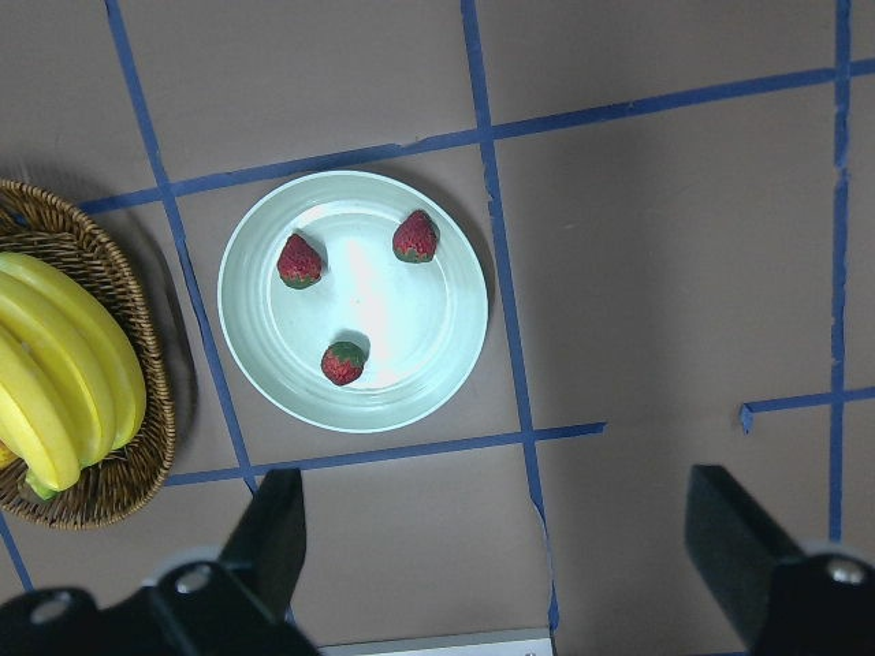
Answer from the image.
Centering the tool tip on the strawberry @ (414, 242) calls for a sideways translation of 4.0 centimetres left.
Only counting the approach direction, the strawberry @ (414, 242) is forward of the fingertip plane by 28.9 centimetres.
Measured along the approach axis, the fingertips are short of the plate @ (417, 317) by 32.2 centimetres.
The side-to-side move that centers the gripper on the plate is 4.1 centimetres left.
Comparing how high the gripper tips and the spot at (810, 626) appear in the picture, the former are higher.
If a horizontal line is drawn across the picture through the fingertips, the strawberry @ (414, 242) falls above it.
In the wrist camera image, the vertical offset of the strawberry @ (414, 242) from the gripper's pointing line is 3.7 centimetres up.
